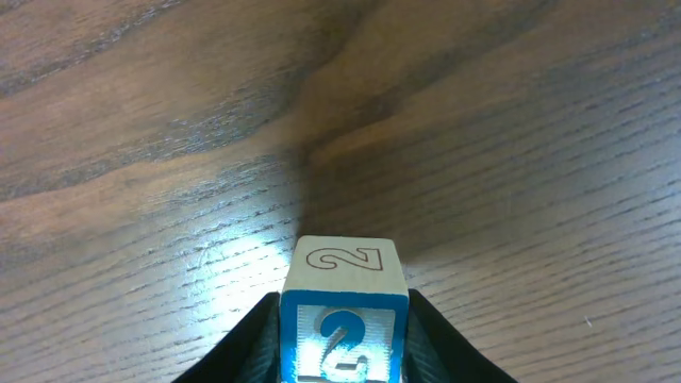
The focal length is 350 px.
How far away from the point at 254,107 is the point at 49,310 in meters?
0.104

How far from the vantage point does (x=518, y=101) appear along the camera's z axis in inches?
3.78

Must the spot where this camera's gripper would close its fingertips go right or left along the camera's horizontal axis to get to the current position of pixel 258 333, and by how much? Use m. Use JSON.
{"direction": "left", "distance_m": 0.017}

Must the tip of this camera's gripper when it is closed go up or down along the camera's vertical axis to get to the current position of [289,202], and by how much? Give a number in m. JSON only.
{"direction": "up", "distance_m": 0.031}

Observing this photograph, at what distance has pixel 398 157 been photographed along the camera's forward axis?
101mm

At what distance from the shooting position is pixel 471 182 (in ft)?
0.337

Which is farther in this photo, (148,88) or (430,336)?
(148,88)

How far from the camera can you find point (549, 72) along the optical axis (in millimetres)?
94

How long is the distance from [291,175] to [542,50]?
0.254ft

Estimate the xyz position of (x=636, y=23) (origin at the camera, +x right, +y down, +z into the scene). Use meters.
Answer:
(0.078, -0.043, 0.090)

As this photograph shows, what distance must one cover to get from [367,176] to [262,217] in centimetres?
3.5

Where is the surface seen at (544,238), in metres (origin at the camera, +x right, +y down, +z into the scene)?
(0.065, 0.015, 0.107)

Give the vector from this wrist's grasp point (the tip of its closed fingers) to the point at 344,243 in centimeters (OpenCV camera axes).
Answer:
(0.2, -1.9, 0.9)

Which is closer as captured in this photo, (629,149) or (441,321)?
(441,321)

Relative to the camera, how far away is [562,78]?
9.4 cm

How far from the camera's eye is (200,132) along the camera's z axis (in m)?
0.101

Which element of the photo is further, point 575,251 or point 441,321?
point 575,251

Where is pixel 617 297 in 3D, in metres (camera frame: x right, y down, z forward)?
(0.092, 0.035, 0.112)

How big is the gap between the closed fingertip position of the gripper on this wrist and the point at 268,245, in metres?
0.032

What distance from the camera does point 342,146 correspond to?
101 millimetres

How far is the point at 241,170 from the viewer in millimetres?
104

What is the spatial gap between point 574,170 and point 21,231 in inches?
6.87

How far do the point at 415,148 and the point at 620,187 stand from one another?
6.3 centimetres

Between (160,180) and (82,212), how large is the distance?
0.096ft

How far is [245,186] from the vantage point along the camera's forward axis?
0.346 feet
